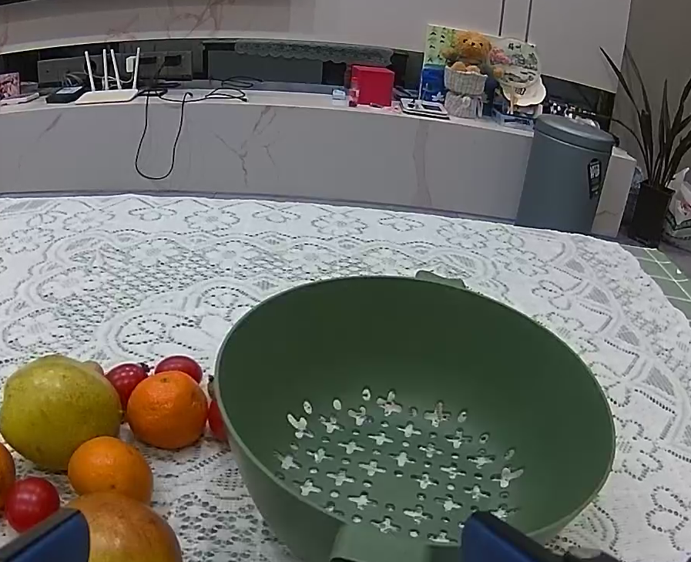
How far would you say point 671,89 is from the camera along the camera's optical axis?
193.0 cm

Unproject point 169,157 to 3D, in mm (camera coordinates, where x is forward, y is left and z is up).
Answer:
(1783, 555, 412)

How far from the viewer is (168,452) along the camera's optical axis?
313mm

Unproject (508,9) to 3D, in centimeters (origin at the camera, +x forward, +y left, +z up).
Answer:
(183.4, -58.8, 97.3)

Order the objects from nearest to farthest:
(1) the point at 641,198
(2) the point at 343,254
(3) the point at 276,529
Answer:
(3) the point at 276,529, (2) the point at 343,254, (1) the point at 641,198

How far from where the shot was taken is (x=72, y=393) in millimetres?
272

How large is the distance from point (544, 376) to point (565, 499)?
84 mm

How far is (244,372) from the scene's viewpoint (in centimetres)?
29.1

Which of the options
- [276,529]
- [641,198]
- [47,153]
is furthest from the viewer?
[641,198]

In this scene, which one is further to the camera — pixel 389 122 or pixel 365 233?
pixel 389 122

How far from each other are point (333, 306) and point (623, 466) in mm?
222

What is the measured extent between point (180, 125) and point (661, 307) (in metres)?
1.539

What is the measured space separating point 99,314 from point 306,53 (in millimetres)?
1731

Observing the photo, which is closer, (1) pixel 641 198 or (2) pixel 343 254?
(2) pixel 343 254

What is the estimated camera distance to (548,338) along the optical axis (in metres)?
0.317

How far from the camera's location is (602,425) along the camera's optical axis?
0.258 m

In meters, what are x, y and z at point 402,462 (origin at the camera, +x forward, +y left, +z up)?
(0.328, -0.035, -0.105)

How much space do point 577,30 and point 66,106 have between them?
5.855ft

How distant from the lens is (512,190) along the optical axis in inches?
73.35

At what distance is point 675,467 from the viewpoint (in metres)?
0.344

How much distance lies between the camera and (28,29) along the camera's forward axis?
1.763 m

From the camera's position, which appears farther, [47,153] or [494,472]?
[47,153]

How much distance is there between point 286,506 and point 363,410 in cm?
16.3
